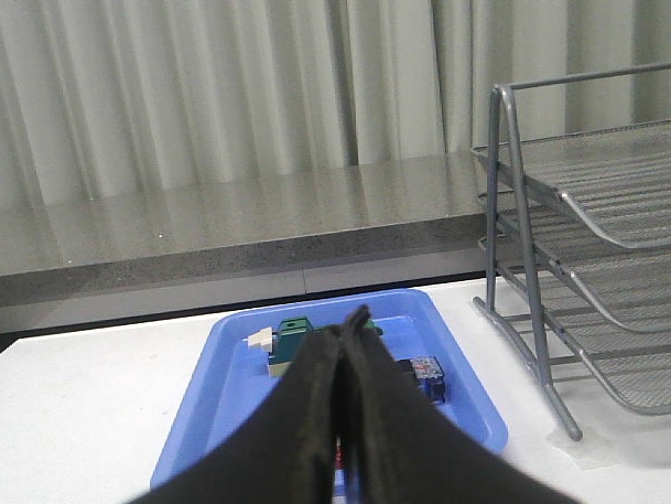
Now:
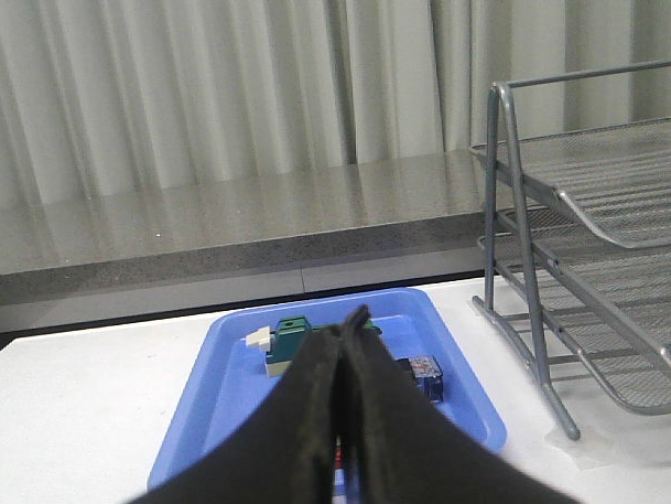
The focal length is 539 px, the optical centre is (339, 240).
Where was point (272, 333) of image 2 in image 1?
[274, 334]
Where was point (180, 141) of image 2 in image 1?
[182, 142]
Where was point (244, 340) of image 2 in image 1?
[245, 340]
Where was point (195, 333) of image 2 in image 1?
[197, 334]
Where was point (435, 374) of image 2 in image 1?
[437, 375]
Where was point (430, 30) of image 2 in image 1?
[431, 32]
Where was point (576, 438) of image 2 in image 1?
[578, 438]
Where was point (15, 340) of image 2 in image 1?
[19, 340]
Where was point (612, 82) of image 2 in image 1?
[613, 84]
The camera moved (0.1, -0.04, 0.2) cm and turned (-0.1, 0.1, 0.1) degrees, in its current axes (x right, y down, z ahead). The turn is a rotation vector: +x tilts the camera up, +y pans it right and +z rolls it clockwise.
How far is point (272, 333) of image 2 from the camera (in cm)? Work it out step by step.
In image 1: (274, 334)
Lens distortion: small
Without the rotation = (274, 334) rotated by (0.1, -0.1, -0.1) degrees = (273, 333)
Parallax in x = 273 - 272 = 1 px, too small to triangulate
Depth by eye: about 57.4 cm
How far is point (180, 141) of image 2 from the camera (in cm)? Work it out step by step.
In image 1: (182, 142)
Lens distortion: small
Without the rotation = (182, 142) rotated by (0.1, -0.1, -0.1) degrees = (181, 141)
Parallax in x = 181 - 180 = 1 px, too small to triangulate
Depth by eye: about 121.5 cm
